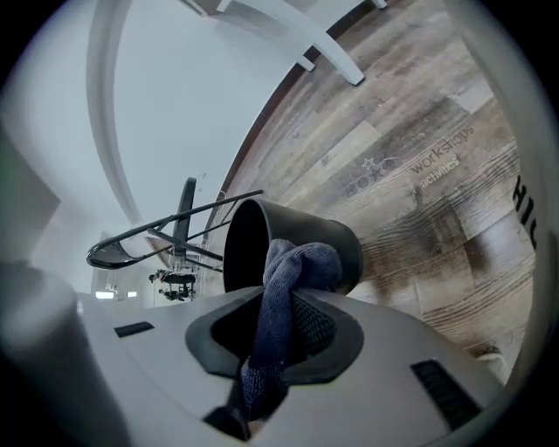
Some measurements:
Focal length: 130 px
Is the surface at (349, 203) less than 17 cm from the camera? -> No.
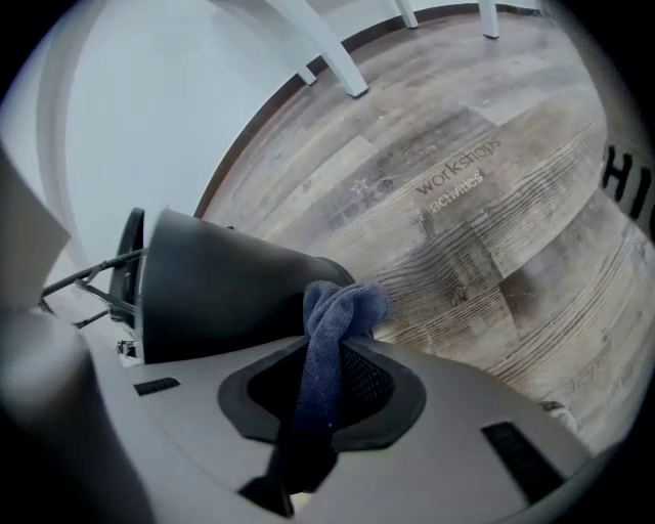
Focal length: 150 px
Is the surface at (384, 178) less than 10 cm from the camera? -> No.
